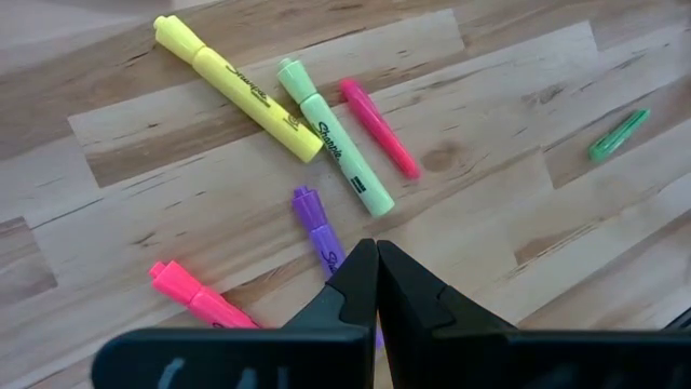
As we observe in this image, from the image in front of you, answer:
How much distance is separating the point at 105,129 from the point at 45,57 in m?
0.048

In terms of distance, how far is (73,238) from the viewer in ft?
0.663

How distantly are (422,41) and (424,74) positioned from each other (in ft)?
0.080

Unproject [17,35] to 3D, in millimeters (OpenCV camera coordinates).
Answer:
(-182, -90, 191)

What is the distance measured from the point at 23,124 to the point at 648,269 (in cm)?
52.1

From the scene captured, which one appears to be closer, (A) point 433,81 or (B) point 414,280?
(B) point 414,280

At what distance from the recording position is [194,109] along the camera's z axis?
0.720 ft

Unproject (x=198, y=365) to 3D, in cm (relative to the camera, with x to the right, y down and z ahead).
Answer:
(-1.5, 1.7, 3.5)

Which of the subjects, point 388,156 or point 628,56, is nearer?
point 388,156

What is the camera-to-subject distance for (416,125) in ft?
0.874

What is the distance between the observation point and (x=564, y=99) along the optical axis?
0.309 metres

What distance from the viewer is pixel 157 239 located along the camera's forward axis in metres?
0.215

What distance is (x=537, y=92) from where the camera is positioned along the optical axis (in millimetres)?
300

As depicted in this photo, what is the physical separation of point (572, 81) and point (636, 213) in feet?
0.488

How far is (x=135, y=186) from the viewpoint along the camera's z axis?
0.692ft

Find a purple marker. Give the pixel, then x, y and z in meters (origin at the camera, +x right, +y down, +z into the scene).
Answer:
(315, 229), at (-0.021, 0.020, 0.231)

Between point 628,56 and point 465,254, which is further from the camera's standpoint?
point 628,56

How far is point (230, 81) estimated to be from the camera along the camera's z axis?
0.691ft
